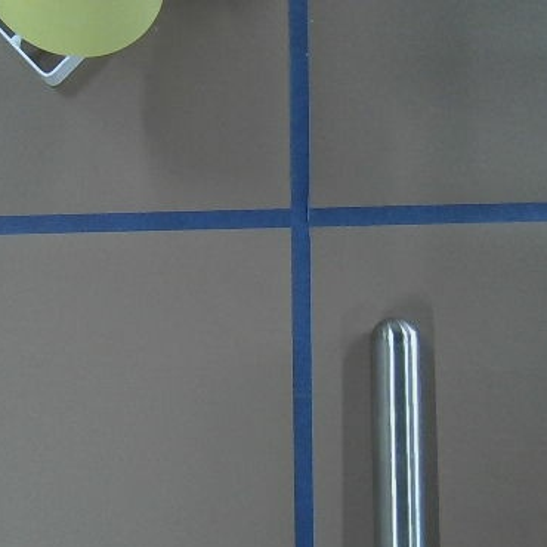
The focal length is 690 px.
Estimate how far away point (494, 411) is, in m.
0.360
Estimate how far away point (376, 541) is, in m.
0.356
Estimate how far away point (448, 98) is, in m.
0.355
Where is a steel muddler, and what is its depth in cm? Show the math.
Position in the image: (401, 490)
Opposite edges: (374, 514), (426, 514)
Apparent size = 426 - 374 = 52 px
True size ≈ 2.6 cm
Depth = focal length × true size / apparent size = 690 × 2.6 / 52 = 34.5 cm
